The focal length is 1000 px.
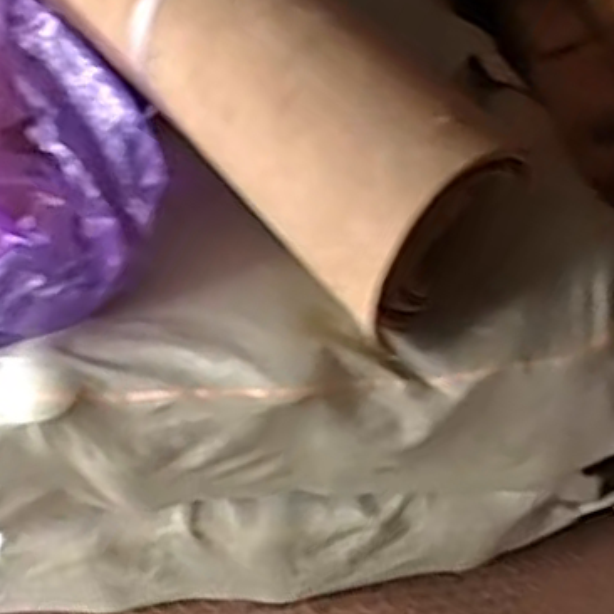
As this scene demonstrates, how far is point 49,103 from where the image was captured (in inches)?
46.49

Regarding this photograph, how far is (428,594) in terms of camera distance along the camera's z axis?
154.5 cm

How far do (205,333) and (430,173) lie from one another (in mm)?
318

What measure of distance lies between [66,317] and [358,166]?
36.2cm

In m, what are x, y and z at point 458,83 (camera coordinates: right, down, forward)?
(0.196, -0.291, 1.304)

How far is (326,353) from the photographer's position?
1.117m

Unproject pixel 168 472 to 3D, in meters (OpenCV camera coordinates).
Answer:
(-0.162, 0.192, 1.169)

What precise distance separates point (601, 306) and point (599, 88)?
1.766ft

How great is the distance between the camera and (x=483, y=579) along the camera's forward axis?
155.2 centimetres

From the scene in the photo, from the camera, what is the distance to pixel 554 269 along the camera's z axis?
118.0cm

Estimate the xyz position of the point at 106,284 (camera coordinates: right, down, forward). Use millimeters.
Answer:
(-218, -25, 1074)

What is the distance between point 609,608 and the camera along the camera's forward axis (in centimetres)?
153.8

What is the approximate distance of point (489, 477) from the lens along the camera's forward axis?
1311mm

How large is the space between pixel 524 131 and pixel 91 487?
71.8 centimetres

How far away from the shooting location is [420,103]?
40.82 inches

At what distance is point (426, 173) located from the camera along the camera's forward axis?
0.978 m
